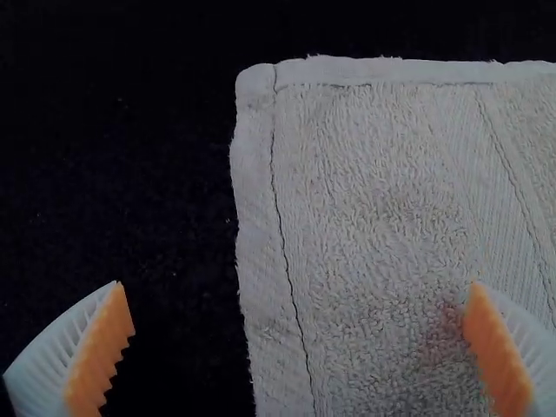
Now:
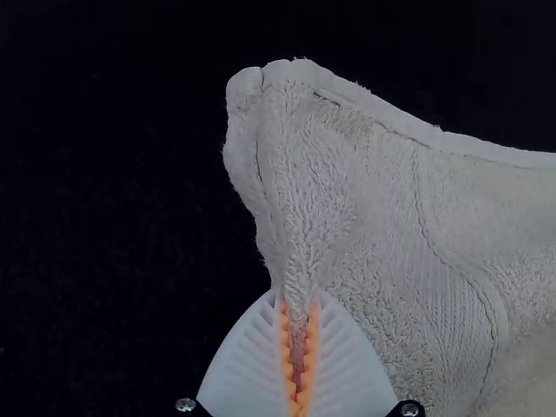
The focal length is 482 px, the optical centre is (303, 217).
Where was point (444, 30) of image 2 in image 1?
out of view
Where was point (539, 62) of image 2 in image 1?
out of view
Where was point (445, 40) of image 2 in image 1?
out of view
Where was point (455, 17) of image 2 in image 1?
out of view
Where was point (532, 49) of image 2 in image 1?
out of view
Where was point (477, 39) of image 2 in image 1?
out of view
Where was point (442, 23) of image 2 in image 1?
out of view
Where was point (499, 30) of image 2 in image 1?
out of view
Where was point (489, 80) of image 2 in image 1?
out of view
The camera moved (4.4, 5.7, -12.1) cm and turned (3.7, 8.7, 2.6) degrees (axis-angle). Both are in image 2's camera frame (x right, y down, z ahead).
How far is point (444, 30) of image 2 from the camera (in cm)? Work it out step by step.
Same point in image 1: out of view, so can't triangulate
Estimated depth: about 31.5 cm
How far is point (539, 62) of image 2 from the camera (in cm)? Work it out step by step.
Same point in image 1: out of view, so can't triangulate
Estimated depth: about 32.2 cm
